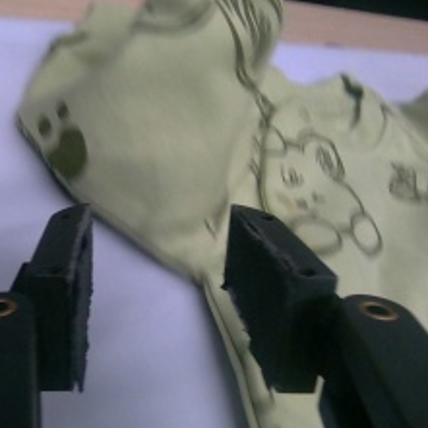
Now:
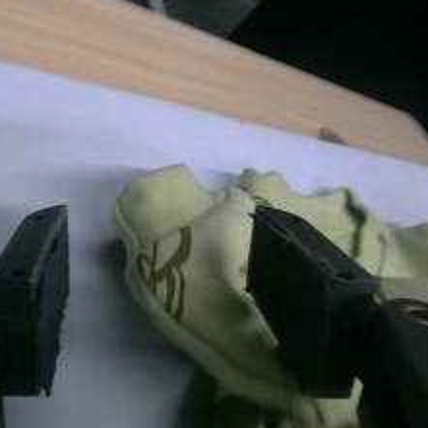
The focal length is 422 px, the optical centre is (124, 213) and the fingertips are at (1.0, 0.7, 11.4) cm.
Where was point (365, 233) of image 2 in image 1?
[363, 106]
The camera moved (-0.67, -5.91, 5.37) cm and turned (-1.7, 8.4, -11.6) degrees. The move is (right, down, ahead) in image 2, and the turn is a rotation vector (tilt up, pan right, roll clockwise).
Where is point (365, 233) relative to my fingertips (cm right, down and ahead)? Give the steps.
Same point in image 1: (363, 106)
Lens distortion: small
Corrected for the turn = (363, 106) rotated by (1.7, -8.4, 11.6) degrees = (305, 142)
Disparity in y = 142 - 233 = -91 px
Pixels from centre = 142 - 213 = -71 px
Depth = (focal length · move down - pixels from centre · move ahead) / disparity = (422 · (-5.91) - (-71) · 5.37) / (-91) = (-2494.02 - (-381.27)) / (-91) = -2112.75 / (-91) = 23.2 cm
Right of the camera ≈ 13.4 cm
Down from the camera ≈ 1.1 cm
From the fingertips = (right, down, depth) - fingertips = (13.4, 1.1, 23.2) - (1.0, 0.7, 11.4) = (12.4, 0.4, 11.8) cm
Between the fingers? no
